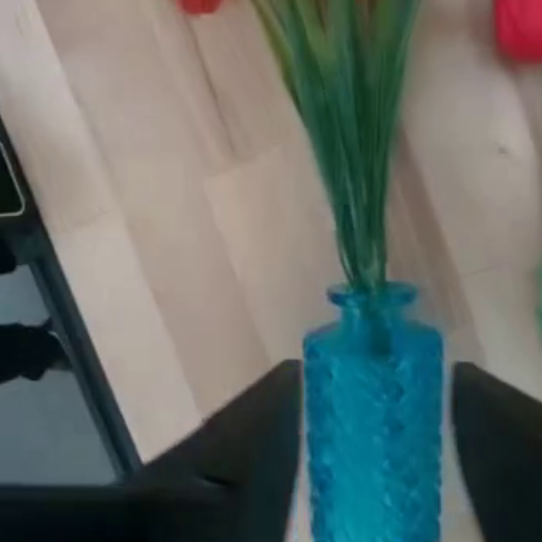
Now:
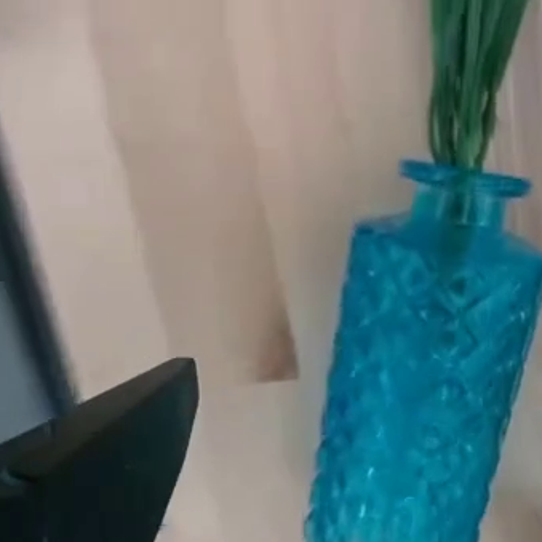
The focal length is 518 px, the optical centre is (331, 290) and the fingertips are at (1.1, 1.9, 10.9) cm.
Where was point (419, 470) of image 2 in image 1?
[384, 486]
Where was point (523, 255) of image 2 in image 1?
[424, 332]
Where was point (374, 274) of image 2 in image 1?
[323, 358]
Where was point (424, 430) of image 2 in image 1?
[381, 456]
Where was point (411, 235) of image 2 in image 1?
[343, 335]
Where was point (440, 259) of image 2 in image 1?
[366, 345]
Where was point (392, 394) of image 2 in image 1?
[354, 437]
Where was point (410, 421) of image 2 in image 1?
[370, 452]
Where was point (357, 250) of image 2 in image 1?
[308, 347]
